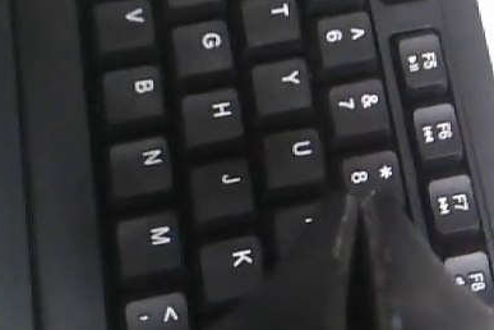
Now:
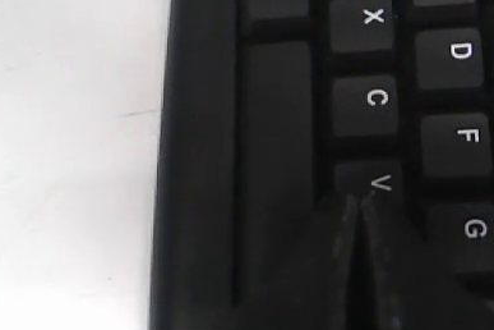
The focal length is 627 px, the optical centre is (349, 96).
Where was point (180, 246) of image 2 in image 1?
out of view
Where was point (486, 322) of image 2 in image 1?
on the gripper
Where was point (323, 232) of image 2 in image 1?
on the gripper
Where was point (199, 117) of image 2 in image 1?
out of view
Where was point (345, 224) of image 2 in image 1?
on the gripper
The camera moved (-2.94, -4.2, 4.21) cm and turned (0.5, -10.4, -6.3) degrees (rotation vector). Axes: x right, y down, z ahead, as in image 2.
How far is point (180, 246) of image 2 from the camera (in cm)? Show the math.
In image 1: out of view, so can't triangulate
Depth by eye ≈ 13.7 cm
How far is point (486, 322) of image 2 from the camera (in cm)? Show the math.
In image 1: it moves with the camera, so can't triangulate
Depth by eye ≈ 7.3 cm
